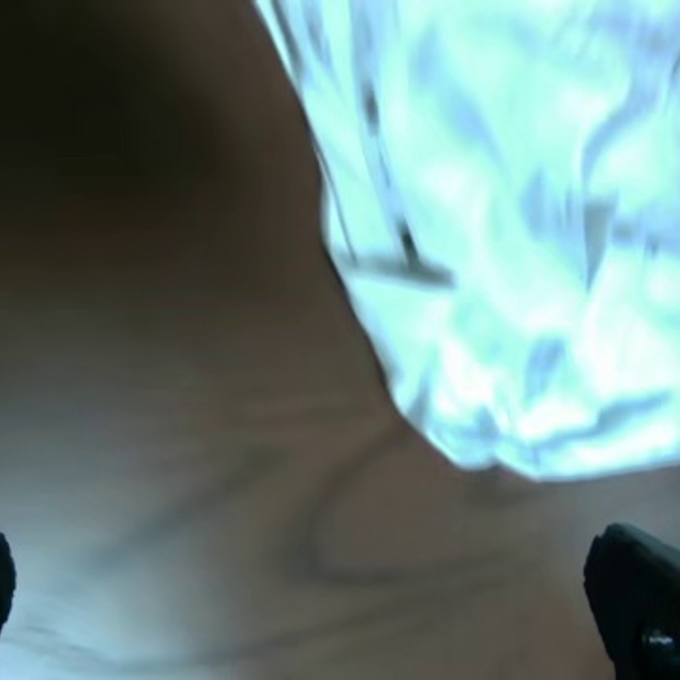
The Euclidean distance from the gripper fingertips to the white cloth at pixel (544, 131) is 26.6 centimetres.
